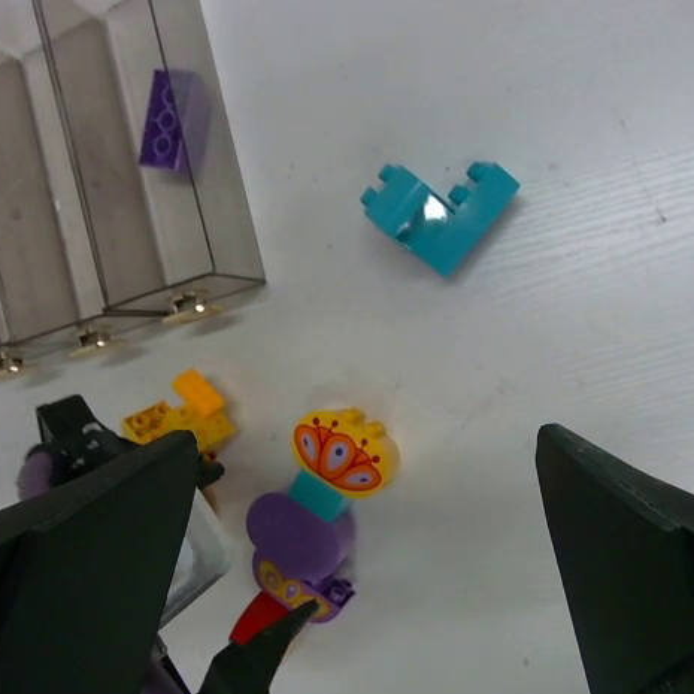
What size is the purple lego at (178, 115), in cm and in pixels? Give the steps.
Actual size: about 6.2 cm
Edges: (169, 169), (187, 71)
Size in pixels = sqrt((187 - 169)^2 + (169 - 71)^2) = 100 px
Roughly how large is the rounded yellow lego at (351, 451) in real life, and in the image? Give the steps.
Actual size: about 6.4 cm
Edges: (300, 419), (392, 478)
Size in pixels = sqrt((392 - 300)^2 + (478 - 419)^2) = 109 px
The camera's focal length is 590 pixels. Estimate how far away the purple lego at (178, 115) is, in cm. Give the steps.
Depth = focal length * actual size / size in pixels = 590 * 6.2 / 100 = 36.6 cm
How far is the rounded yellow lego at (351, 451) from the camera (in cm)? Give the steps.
Depth = focal length * actual size / size in pixels = 590 * 6.4 / 109 = 34.6 cm
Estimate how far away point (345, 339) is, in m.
0.374
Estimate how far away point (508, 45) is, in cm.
33.6
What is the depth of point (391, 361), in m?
0.367
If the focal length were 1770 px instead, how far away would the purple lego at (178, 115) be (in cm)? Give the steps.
Depth = focal length * actual size / size in pixels = 1770 * 6.2 / 100 = 109.7 cm
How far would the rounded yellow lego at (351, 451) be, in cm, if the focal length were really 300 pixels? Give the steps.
Depth = focal length * actual size / size in pixels = 300 * 6.4 / 109 = 17.6 cm
